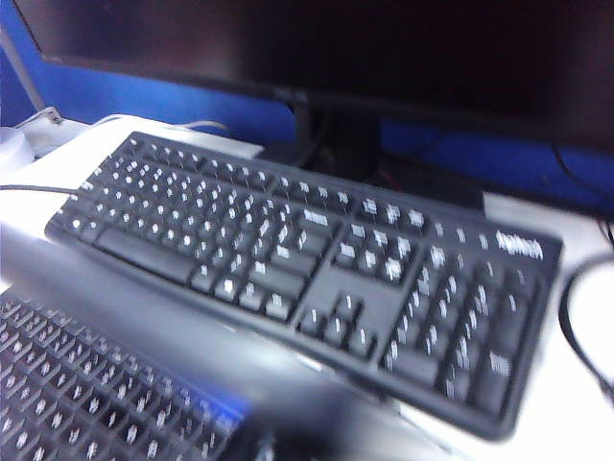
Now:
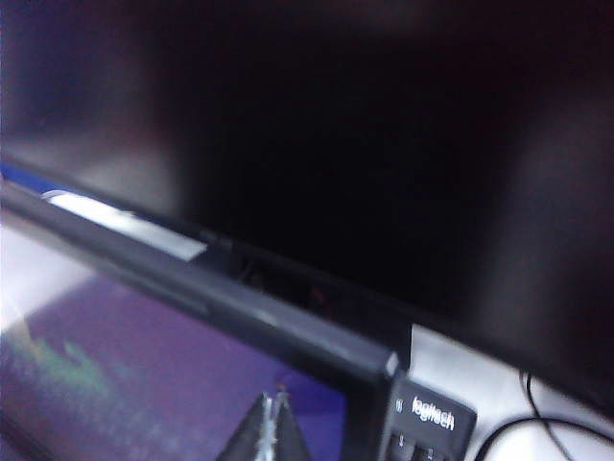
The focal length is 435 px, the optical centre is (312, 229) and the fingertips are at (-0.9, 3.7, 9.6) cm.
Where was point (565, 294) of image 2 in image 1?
out of view
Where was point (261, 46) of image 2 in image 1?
out of view
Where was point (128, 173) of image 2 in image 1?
[188, 55]
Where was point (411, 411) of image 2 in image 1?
[498, 248]
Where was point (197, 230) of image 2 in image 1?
[267, 90]
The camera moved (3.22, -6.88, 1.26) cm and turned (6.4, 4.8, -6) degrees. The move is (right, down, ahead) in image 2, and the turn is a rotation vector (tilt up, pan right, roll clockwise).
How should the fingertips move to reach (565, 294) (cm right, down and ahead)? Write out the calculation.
Match in image 1: out of view, so can't triangulate
Depth by eye ≈ 19.5 cm
Right of the camera = (x - centre x) × depth / focal length = (565 - 312) × 19.5 / 435 = 11.3 cm
Down from the camera = (y - centre y) × depth / focal length = (294 - 229) × 19.5 / 435 = 2.9 cm
From the fingertips = (right, down, depth) - fingertips = (11.3, 2.9, 19.5) - (-0.9, 3.7, 9.6) = (12.2, -0.8, 9.9) cm
Between the fingers? no
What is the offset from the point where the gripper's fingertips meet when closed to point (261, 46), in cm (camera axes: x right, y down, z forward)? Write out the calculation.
Match in image 1: out of view, so can't triangulate
Depth by eye ≈ 19.8 cm
Right of the camera = (x - centre x) × depth / focal length = (261 - 312) × 19.8 / 435 = -2.3 cm
Down from the camera = (y - centre y) × depth / focal length = (46 - 229) × 19.8 / 435 = -8.3 cm
From the fingertips = (right, down, depth) - fingertips = (-2.3, -8.3, 19.8) - (-0.9, 3.7, 9.6) = (-1.4, -12.0, 10.2) cm
Between the fingers? no
